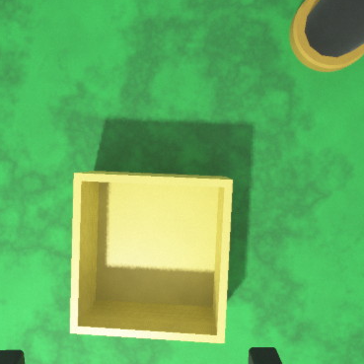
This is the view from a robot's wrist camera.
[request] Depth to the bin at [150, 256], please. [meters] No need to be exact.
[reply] 0.47 meters, roughly.
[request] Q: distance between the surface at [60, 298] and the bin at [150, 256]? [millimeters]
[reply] About 129 millimeters apart.
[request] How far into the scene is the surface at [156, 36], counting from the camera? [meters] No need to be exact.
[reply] Around 0.46 meters.
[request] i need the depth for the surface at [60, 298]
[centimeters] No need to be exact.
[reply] Maybe 48 centimeters.
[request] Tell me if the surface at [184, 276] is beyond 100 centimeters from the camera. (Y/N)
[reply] N
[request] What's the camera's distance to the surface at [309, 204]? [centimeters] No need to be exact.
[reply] The camera is 47 centimeters from the surface at [309, 204].
